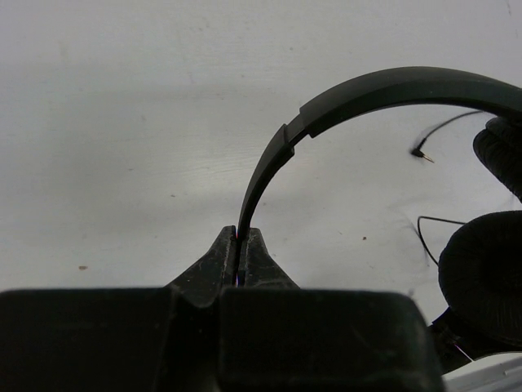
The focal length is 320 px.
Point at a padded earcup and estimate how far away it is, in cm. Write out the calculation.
Location: (481, 257)
Edges: (480, 217), (480, 331)
Size in the image = 331 - 217 = 114 px
Real size: about 5.8 cm
Depth = focal length * real size / size in the image = 320 * 5.8 / 114 = 16.3 cm
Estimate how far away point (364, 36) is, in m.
0.381
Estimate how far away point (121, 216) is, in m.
0.306
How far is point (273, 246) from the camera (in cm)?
34.2
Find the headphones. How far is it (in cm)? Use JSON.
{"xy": [479, 326], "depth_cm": 16.0}
